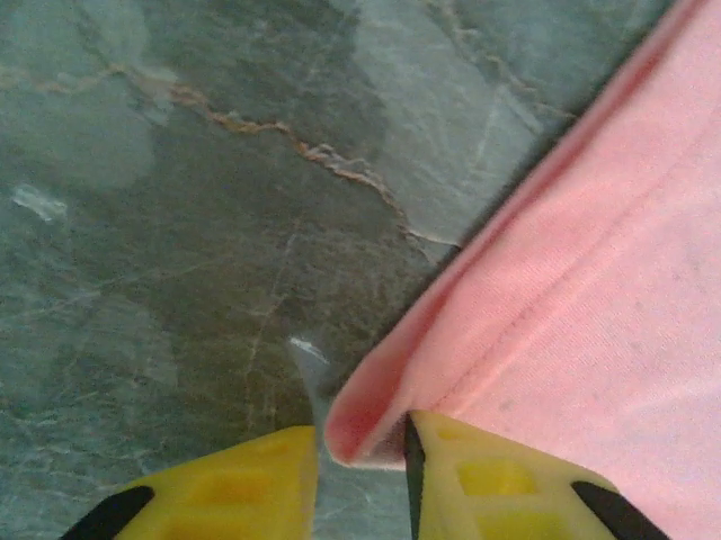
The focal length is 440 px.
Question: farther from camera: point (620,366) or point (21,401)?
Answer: point (620,366)

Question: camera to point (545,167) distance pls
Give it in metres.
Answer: about 0.08m

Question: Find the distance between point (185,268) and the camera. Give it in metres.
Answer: about 0.07m

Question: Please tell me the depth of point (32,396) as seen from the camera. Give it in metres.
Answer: about 0.08m

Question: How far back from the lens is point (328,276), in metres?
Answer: about 0.08m

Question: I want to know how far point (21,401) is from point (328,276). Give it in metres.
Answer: about 0.06m

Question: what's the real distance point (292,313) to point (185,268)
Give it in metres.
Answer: about 0.02m

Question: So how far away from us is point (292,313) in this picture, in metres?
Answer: about 0.08m

